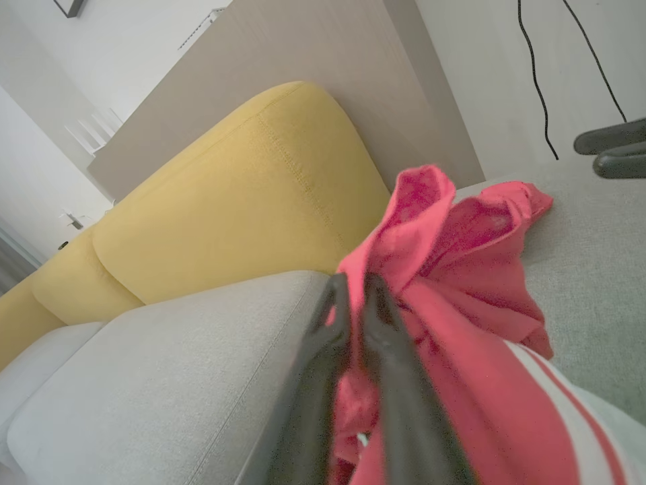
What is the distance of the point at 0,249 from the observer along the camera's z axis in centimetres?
276.3

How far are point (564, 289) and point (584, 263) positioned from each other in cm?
3.9

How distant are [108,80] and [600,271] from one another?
1986 millimetres

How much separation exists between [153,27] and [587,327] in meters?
1.642

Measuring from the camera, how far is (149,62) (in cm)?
142.9

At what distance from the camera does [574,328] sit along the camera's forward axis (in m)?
0.246

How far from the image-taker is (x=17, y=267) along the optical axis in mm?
2809

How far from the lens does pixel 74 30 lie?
1.512 meters

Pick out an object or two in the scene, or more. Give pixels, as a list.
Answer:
- garment [462, 283]

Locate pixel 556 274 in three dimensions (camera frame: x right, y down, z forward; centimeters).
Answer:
(23.0, 3.1, 30.0)

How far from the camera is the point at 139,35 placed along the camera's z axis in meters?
1.372

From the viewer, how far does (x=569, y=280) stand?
28.6 centimetres

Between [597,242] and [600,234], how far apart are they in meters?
0.013

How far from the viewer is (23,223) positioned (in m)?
2.508

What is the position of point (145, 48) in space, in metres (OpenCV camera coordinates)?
(-0.713, -0.782, 1.403)
